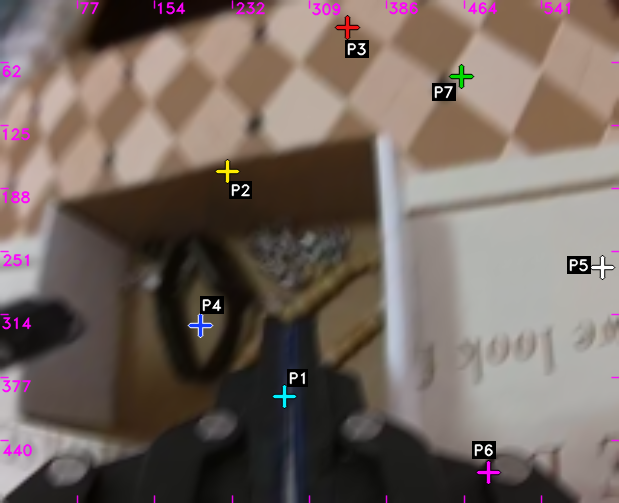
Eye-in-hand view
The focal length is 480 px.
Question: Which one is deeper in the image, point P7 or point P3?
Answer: The more distant is point P3.

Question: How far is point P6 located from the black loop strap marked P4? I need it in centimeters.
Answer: Looks like 20.8 centimeters.

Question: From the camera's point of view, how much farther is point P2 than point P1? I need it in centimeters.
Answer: by 11.1 centimeters

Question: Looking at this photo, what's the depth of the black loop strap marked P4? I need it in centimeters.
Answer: It's roughly 25.7 centimeters from the lens.

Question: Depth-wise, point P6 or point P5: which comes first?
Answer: point P6

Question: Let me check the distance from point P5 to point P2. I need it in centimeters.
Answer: About 18.4 centimeters apart.

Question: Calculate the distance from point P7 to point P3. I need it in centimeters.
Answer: They're about 9.0 centimeters apart.

